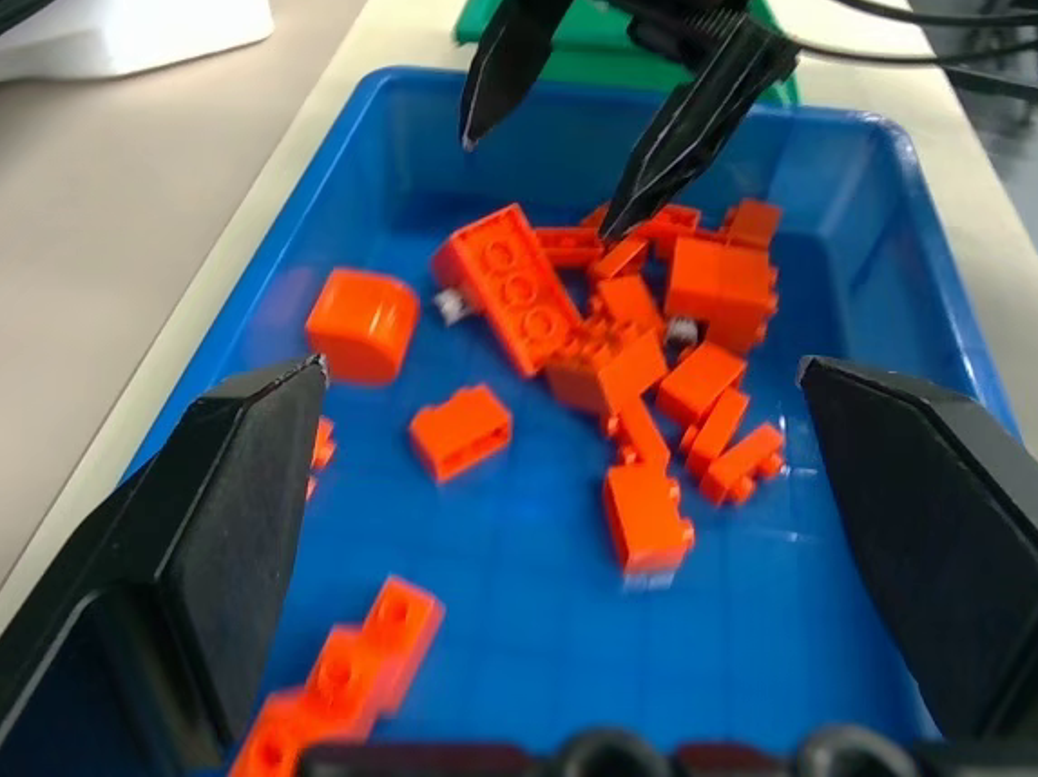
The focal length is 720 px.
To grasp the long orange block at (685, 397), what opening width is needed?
The long orange block at (685, 397): about 1.9 cm.
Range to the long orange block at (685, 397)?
Estimated at 24.6 cm.
